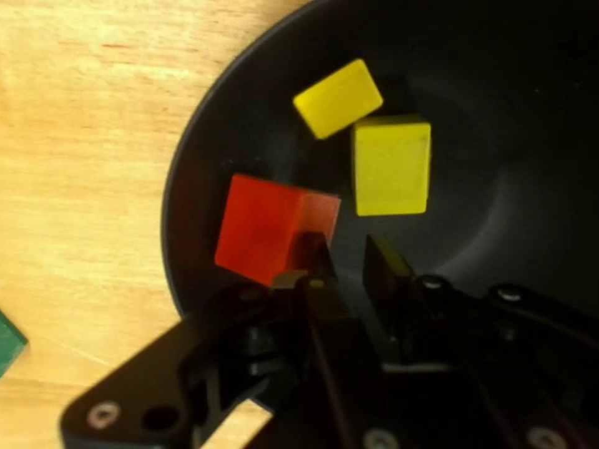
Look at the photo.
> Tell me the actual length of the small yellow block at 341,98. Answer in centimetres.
Roughly 2.7 centimetres.
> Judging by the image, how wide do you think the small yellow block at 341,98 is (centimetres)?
Around 2.0 centimetres across.
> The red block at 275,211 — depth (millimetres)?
About 159 millimetres from the camera.
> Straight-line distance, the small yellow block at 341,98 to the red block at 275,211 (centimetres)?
Approximately 4.7 centimetres.
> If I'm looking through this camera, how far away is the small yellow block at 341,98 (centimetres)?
Somewhere near 16.4 centimetres.
